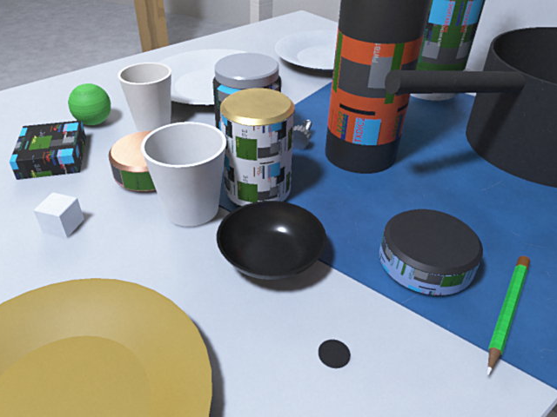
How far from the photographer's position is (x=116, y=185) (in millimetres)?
535

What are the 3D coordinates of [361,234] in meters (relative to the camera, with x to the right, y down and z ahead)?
(0.084, 0.027, 0.477)

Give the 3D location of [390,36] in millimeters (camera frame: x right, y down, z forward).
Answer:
(107, -167, 456)

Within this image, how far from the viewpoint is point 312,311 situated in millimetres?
404

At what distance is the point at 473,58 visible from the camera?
93.8 centimetres

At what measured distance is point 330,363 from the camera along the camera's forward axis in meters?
0.363

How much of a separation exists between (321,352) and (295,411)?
0.053 meters

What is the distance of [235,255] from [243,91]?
0.559 feet

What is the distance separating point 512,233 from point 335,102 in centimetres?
22.8

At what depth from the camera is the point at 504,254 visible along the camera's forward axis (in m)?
0.461

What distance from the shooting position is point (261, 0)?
190.8 cm

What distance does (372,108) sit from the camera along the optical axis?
505 millimetres

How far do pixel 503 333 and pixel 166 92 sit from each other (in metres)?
0.465

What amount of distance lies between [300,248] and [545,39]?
45.1 centimetres

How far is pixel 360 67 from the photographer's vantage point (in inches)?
18.94

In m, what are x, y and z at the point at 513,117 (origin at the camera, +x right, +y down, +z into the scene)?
(0.260, -0.101, 0.533)

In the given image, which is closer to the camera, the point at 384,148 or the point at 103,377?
the point at 103,377

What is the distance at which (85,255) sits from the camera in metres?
0.446

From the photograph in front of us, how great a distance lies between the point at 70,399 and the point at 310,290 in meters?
0.213
